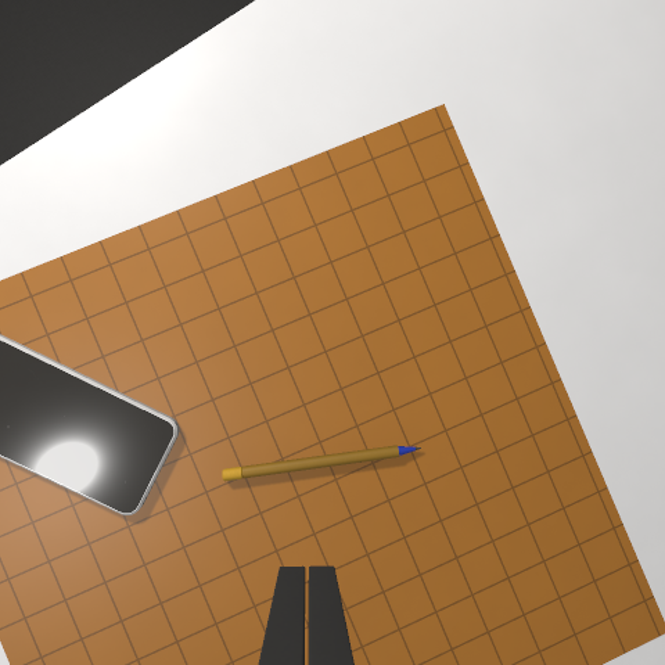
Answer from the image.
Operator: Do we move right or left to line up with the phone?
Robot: left
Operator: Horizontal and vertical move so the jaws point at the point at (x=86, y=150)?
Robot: 0.155 meters left, then 0.180 meters up
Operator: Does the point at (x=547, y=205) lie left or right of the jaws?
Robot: right
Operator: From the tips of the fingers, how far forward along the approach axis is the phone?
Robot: 0.222 meters
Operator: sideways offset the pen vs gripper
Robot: 0.005 meters right
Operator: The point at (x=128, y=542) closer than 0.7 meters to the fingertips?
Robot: yep
